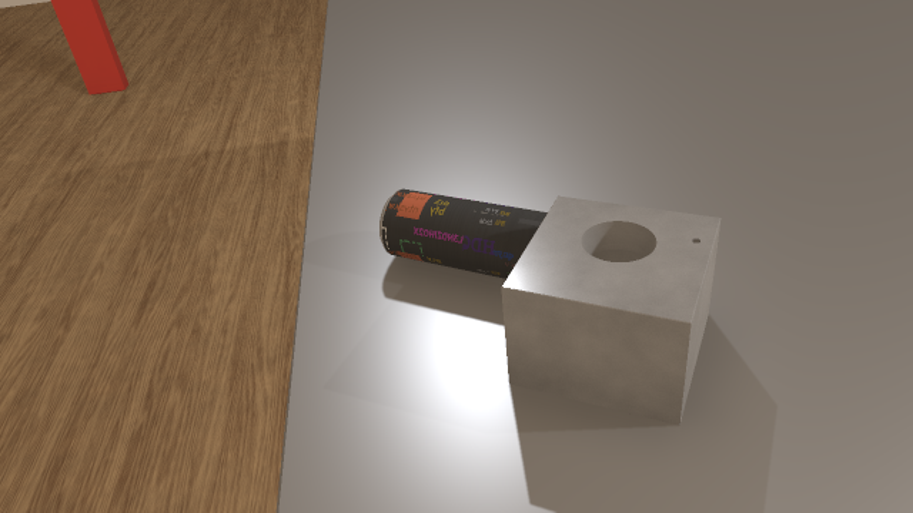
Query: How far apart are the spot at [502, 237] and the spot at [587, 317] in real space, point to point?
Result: 12.8 cm
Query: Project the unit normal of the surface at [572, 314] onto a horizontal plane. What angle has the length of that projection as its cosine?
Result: 0°
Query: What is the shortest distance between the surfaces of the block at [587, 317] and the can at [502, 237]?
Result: 0.5 cm
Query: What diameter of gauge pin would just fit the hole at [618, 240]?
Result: 4.4 cm
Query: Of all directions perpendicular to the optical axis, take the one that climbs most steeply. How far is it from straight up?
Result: 35°
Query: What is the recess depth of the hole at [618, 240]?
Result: 2.2 cm
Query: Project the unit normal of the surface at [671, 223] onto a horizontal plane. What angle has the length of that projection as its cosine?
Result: 90°
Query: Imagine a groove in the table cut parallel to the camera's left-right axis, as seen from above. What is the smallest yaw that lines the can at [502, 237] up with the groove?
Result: 26°
